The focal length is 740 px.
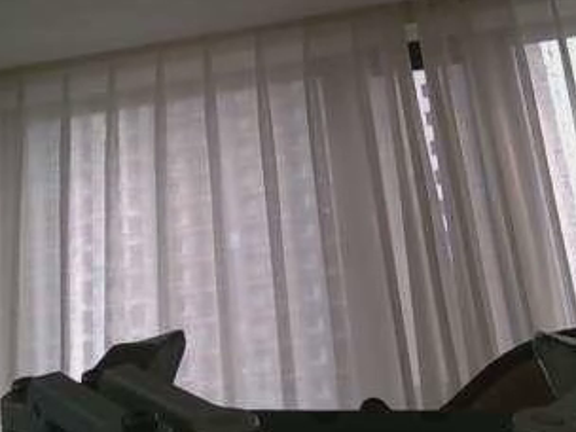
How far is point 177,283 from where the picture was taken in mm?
2585

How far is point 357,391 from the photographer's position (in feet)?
7.75

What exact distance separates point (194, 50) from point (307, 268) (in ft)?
3.10

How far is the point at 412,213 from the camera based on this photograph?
249.2 centimetres

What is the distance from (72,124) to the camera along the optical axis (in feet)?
9.26

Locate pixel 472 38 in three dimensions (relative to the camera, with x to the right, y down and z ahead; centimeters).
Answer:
(66.7, -64.1, 261.8)

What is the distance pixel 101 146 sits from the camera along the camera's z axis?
2.77 m

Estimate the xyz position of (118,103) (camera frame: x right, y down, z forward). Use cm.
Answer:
(-63.5, -42.6, 280.1)

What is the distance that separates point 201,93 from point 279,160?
1.327 feet

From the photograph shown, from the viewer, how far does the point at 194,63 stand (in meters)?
2.78

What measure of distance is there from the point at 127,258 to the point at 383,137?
992 mm

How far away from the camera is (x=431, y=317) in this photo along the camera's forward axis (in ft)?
7.86

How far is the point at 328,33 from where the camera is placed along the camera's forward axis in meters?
2.70

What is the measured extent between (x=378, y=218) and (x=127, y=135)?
98.2cm

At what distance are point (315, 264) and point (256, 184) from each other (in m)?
0.36

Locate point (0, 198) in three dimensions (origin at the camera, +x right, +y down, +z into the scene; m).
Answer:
(-1.071, -0.070, 2.820)

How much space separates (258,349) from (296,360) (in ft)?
0.43

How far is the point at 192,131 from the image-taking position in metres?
2.71
